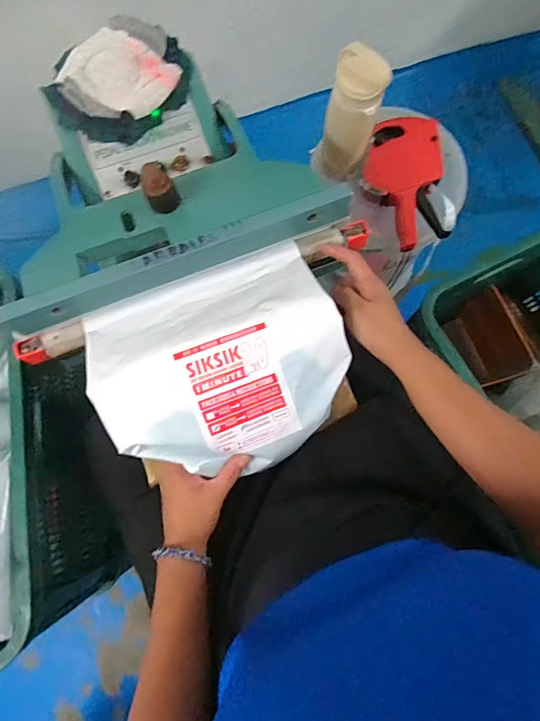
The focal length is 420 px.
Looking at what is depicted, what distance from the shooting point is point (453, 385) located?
1.359 ft

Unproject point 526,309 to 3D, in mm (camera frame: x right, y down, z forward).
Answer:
(530, -106, 854)

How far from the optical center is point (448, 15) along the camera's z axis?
1290 mm

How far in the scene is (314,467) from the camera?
524 millimetres

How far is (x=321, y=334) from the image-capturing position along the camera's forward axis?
1.363 feet

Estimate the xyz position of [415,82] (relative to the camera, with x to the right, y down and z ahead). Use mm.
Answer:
(525, -1005, 1440)

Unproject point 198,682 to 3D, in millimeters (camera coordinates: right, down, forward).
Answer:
(-61, 277, 392)

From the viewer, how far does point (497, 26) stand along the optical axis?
1255mm

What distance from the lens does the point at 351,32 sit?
1.413m

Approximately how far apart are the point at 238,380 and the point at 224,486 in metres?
0.126

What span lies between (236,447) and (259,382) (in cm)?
7.7

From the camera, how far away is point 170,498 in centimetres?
47.4

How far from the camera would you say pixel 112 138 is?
45.6 cm

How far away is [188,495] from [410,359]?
10.70 inches

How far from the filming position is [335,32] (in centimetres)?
144.1

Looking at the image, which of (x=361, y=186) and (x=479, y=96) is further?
(x=479, y=96)

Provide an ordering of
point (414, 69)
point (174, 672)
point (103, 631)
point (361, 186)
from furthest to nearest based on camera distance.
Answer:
point (414, 69) > point (103, 631) > point (361, 186) > point (174, 672)

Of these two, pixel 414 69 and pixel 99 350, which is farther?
pixel 414 69

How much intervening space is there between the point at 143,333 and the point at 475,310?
66.9cm

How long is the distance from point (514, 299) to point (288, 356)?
68.1cm

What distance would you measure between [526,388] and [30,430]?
2.335ft

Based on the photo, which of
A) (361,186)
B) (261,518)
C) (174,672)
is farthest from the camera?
(361,186)
